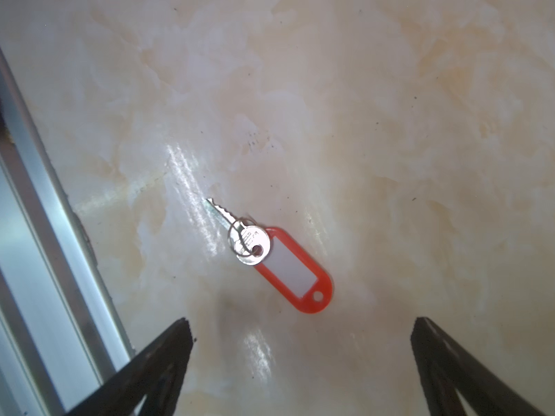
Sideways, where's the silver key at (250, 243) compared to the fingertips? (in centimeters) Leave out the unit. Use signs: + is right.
-2.4
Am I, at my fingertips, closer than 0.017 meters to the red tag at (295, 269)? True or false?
False
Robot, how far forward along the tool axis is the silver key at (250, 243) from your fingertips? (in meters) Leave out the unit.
0.034
